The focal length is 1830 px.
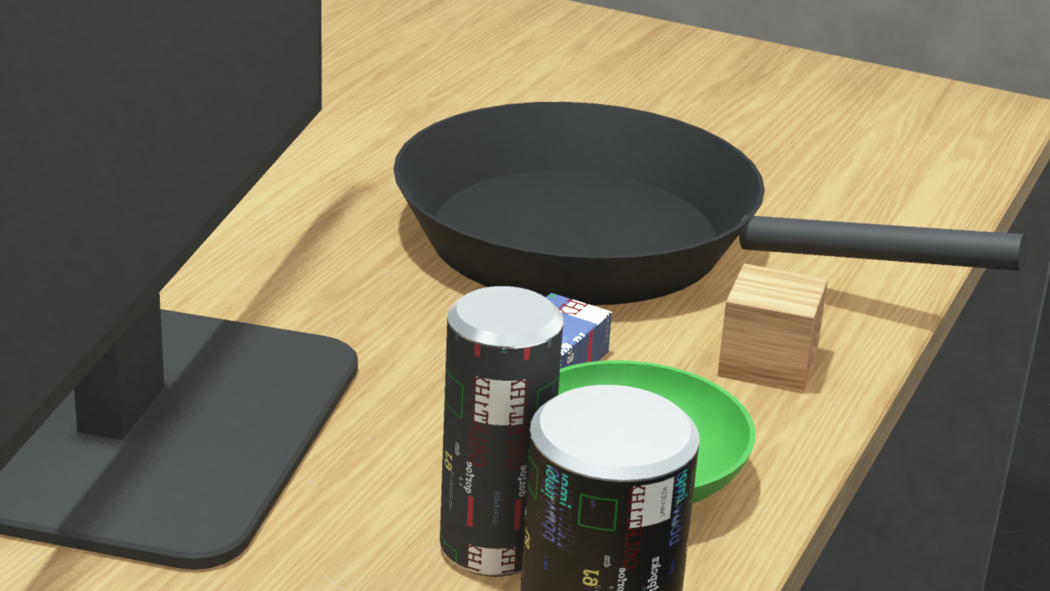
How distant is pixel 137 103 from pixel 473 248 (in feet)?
0.931

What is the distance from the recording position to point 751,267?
1.069 m

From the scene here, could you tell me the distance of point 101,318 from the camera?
87.4cm

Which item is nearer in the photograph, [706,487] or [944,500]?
[706,487]

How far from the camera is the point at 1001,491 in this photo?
1.628 meters

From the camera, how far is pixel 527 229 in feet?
3.941

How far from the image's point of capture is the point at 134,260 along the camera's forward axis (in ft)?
2.962

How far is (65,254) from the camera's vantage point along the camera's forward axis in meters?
0.823

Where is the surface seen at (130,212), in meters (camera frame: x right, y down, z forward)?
(-0.191, -0.040, 0.889)

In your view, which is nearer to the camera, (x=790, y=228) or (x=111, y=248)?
(x=111, y=248)

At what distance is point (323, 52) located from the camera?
4.832ft

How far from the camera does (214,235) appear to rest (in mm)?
1180

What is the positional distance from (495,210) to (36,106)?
488mm

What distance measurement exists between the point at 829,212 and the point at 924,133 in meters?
0.174

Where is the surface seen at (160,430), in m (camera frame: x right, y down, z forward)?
(-0.191, 0.071, 0.958)

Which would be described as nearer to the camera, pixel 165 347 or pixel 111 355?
pixel 111 355

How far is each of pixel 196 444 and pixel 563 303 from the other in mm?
236

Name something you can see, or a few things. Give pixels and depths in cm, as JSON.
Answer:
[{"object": "block", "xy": [772, 327], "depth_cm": 103.0}]
